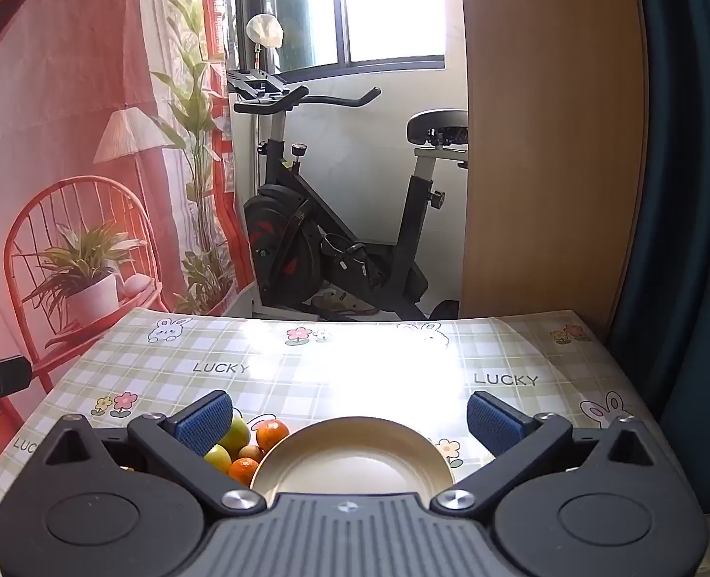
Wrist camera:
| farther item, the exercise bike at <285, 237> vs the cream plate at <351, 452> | The exercise bike. |
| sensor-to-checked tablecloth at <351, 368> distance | 502 mm. |
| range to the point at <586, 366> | 453 mm. |
